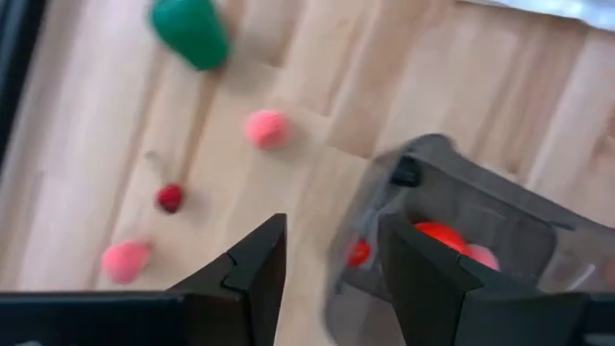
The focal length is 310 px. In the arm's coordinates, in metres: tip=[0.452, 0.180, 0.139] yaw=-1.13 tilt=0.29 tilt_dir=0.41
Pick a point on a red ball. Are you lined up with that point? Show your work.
Red ball: pixel (169, 196)
Where the gripper would land: (320, 189)
Gap right in the picture: about -0.117 m
Gap up in the picture: about -0.002 m
Picture right, in the arm's axes = (cos(yaw), sin(yaw)) = (cos(-1.13), sin(-1.13)) = (0.427, -0.904)
Picture up, in the arm's axes = (-sin(yaw), cos(yaw)) = (0.904, 0.427)
Move = gap right * picture right + gap up * picture up = -0.117 * (0.427, -0.904) + (-0.002) * (0.904, 0.427) = (-0.052, 0.105) m
Goal = tip + move = (0.452, 0.180) + (-0.052, 0.105) = (0.400, 0.285) m
Distance to move = sqrt((-0.052)^2 + 0.105^2) = 0.117 m
Lined up (within 0.02 m)? 0.117 >= 0.02, so no
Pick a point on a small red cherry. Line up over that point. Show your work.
Small red cherry: pixel (359, 255)
Where the gripper would land: (320, 189)
Gap right in the picture: about 0.029 m
Gap up in the picture: about -0.049 m
Picture right, in the arm's axes = (cos(yaw), sin(yaw)) = (cos(-1.13), sin(-1.13)) = (0.427, -0.904)
Picture up, in the arm's axes = (-sin(yaw), cos(yaw)) = (0.904, 0.427)
Move = gap right * picture right + gap up * picture up = 0.029 * (0.427, -0.904) + (-0.049) * (0.904, 0.427) = (-0.032, -0.047) m
Goal = tip + move = (0.452, 0.180) + (-0.032, -0.047) = (0.420, 0.133) m
Distance to move = sqrt((-0.032)^2 + (-0.047)^2) = 0.057 m
Lined up before the move (within 0.02 m)? 0.057 >= 0.02, so no
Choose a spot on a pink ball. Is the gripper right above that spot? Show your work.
Pink ball: pixel (265, 128)
Where the gripper would land: (320, 189)
Gap right in the picture: about -0.041 m
Gap up in the picture: about 0.048 m
Picture right, in the arm's axes = (cos(yaw), sin(yaw)) = (cos(-1.13), sin(-1.13)) = (0.427, -0.904)
Picture up, in the arm's axes = (-sin(yaw), cos(yaw)) = (0.904, 0.427)
Move = gap right * picture right + gap up * picture up = -0.041 * (0.427, -0.904) + 0.048 * (0.904, 0.427) = (0.026, 0.058) m
Goal = tip + move = (0.452, 0.180) + (0.026, 0.058) = (0.478, 0.238) m
Distance to move = sqrt(0.026^2 + 0.058^2) = 0.064 m
Lined up (within 0.02 m)? 0.064 >= 0.02, so no
